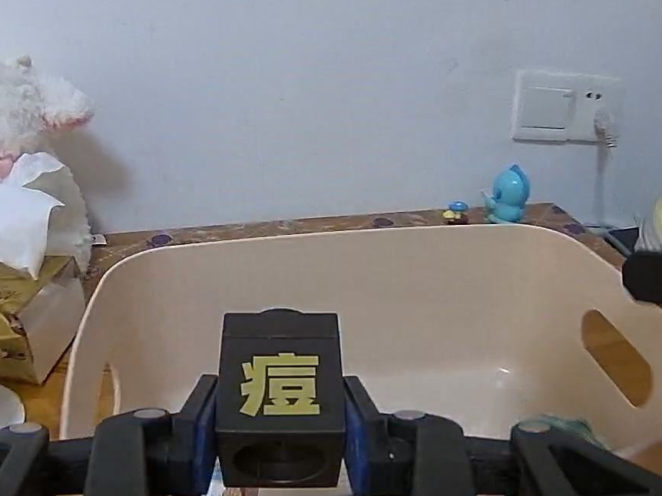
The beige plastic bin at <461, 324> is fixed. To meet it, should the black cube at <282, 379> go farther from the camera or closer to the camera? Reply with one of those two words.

farther

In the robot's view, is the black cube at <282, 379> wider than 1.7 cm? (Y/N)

Y

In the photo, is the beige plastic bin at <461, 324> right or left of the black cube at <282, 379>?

right

